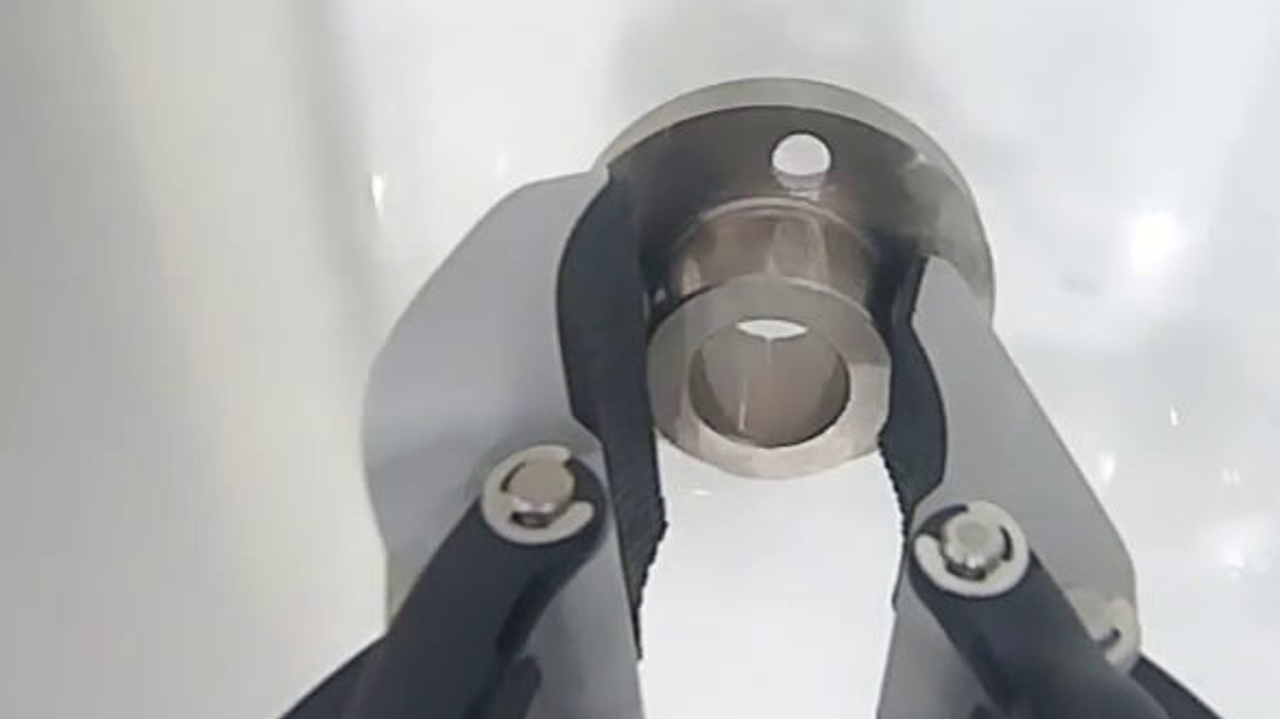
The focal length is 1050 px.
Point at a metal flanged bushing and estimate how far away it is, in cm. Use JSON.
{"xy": [781, 201], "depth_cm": 12.9}
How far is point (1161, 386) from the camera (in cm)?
18.1
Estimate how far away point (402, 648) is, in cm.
7.7
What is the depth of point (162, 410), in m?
0.192
